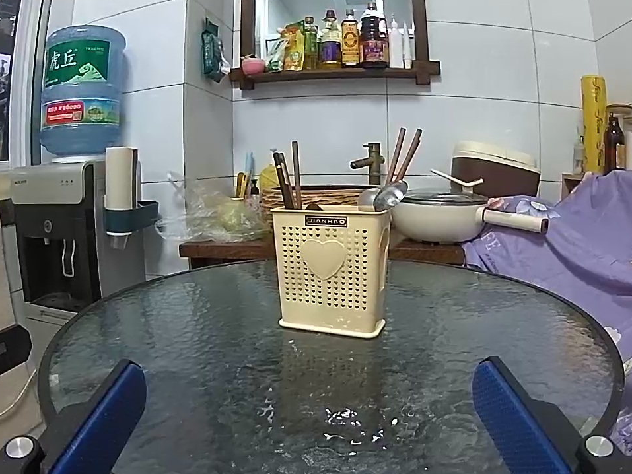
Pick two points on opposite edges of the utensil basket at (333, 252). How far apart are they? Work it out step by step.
True size ≈ 13.4 cm
Edge pixels: (278, 269), (385, 273)
Size in pixels = √((385 - 278)² + (273 - 269)²) = 107 px
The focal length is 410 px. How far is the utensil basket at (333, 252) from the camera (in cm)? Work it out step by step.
Depth = focal length · true size / size in pixels = 410 · 13.4 / 107 = 51.3 cm
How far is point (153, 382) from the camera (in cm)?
38.2
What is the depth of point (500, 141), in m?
1.35
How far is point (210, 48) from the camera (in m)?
1.20
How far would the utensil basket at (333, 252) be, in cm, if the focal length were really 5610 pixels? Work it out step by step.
Depth = focal length · true size / size in pixels = 5610 · 13.4 / 107 = 702.6 cm
